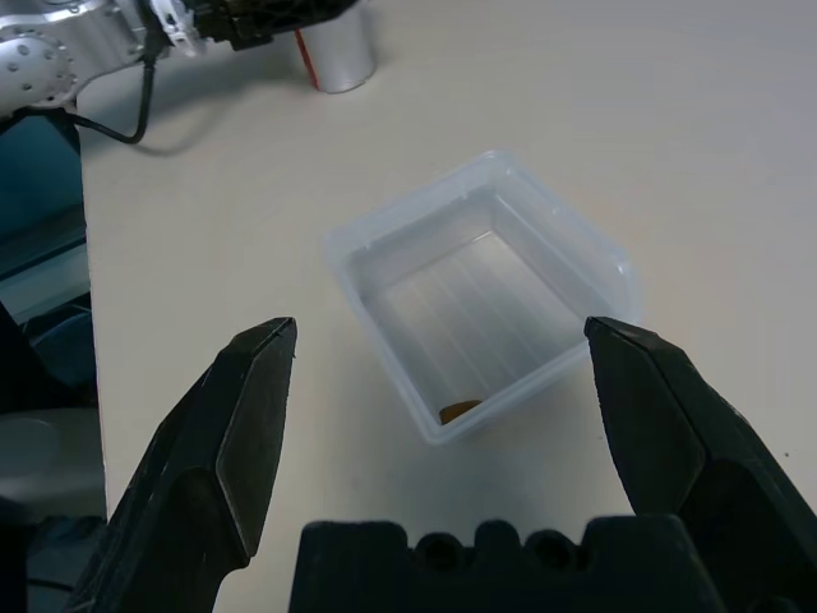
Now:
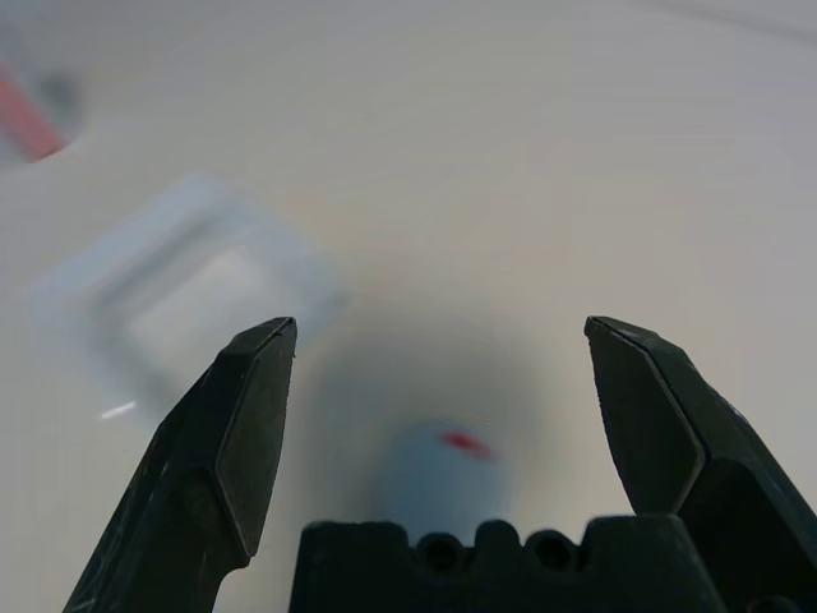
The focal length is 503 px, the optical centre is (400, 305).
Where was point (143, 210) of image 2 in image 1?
[401, 169]
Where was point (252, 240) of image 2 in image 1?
[515, 230]
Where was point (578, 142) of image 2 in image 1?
out of view
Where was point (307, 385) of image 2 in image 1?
[564, 412]
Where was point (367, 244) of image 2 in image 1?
[651, 268]
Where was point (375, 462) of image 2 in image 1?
hidden
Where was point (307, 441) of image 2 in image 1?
[558, 477]
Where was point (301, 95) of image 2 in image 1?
[584, 76]
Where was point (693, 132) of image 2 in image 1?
out of view
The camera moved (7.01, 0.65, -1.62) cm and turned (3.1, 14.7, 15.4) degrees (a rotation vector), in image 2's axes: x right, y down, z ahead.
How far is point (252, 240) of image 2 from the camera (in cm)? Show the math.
Same point in image 1: (515, 230)
Lens distortion: small
Corrected for the turn = (515, 230) rotated by (-3.1, -14.7, -15.4) degrees = (365, 249)
Parallax in x = 365 - 252 = 113 px
Pixels from centre = 365 - 400 = -35 px
Depth = (focal length · move right - pixels from centre · move ahead) / parallax = (503 · 7.01 - (-35) · (-1.62)) / 113 = (3526.03 - 56.7) / 113 = 3469.33 / 113 = 30.7 cm
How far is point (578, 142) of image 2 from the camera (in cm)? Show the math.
Same point in image 1: out of view, so can't triangulate
Depth ≈ 31.0 cm
